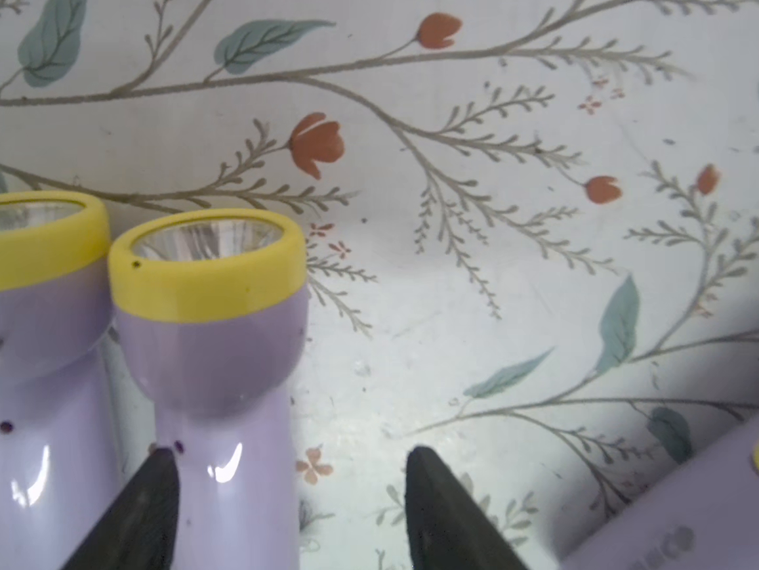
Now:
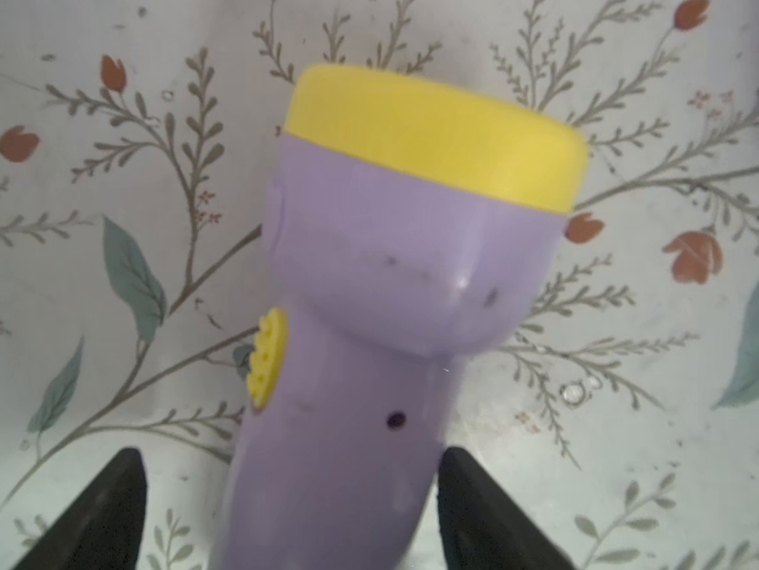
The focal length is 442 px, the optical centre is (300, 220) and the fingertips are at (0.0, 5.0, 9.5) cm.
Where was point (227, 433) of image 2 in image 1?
[611, 459]
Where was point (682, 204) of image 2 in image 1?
out of view
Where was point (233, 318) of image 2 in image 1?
[670, 386]
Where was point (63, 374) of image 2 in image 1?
[519, 366]
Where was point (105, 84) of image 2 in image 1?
[697, 183]
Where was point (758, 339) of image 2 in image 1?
out of view
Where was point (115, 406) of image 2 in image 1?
[542, 406]
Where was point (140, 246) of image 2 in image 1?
[641, 307]
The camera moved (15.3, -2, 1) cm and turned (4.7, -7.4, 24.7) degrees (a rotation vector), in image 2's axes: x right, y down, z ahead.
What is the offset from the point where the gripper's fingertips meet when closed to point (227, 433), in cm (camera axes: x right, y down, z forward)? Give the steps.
Match in image 1: (611, 459)
Lens distortion: small
Without the rotation = (611, 459) rotated by (-4.7, 7.4, -24.7) degrees = (816, 347)
Shift in x = 816 - 227 = 589 px
Pixels from centre = 816 - 300 = 516 px
Depth = (focal length * move right - pixels from centre * move ahead) / shift = (442 * 15.3 - 516 * 1) / 589 = (6762.6 - 516) / 589 = 6246.6 / 589 = 10.6 cm
Right of the camera: about -1.7 cm
Down from the camera: about 4.8 cm
From the fingertips = (right, down, depth) - fingertips = (-1.7, 4.8, 10.6) - (0.0, 5.0, 9.5) = (-1.7, -0.2, 1.1) cm
Between the fingers? maybe
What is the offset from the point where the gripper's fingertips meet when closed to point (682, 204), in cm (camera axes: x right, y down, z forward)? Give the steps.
Match in image 1: out of view, so can't triangulate
Depth: about 9.1 cm
Right of the camera = (x - centre x) * depth / focal length = (682 - 300) * 9.1 / 442 = 7.9 cm
Down from the camera = (y - centre y) * depth / focal length = (204 - 220) * 9.1 / 442 = -0.3 cm
From the fingertips = (right, down, depth) - fingertips = (7.9, -0.3, 9.1) - (0.0, 5.0, 9.5) = (7.9, -5.3, -0.4) cm
Between the fingers? no
